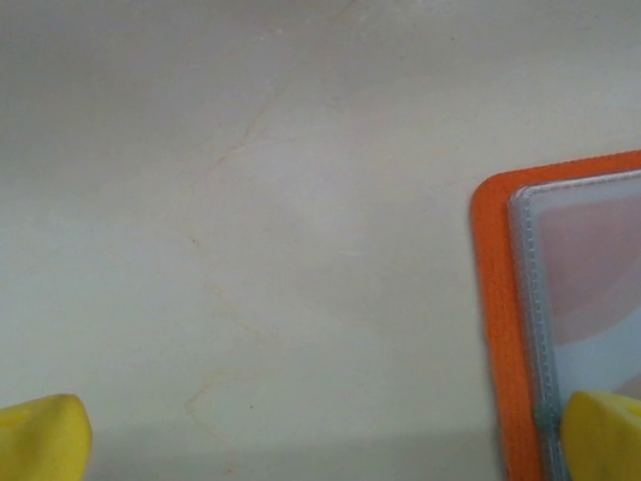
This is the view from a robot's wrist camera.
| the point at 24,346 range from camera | 0.12 m. |
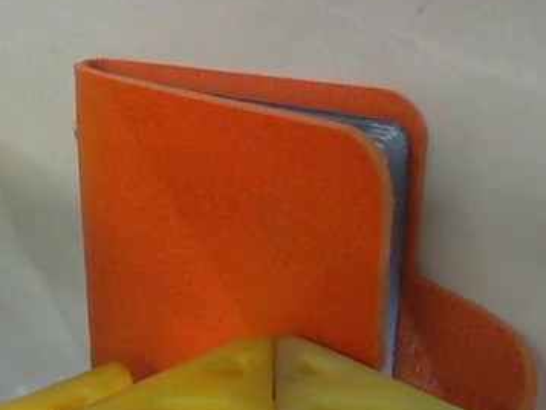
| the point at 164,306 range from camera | 0.12 m. |
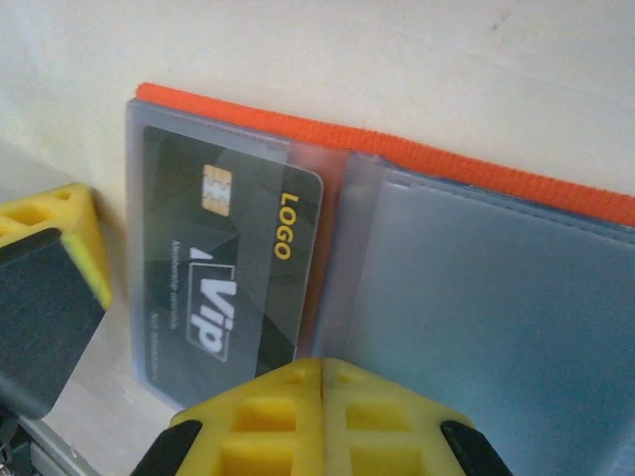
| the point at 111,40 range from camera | 0.11 m. |
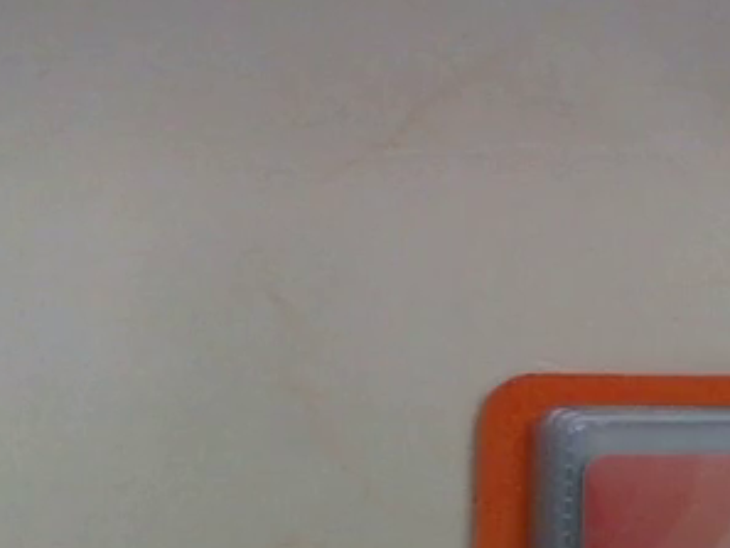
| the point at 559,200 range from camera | 0.13 m. |
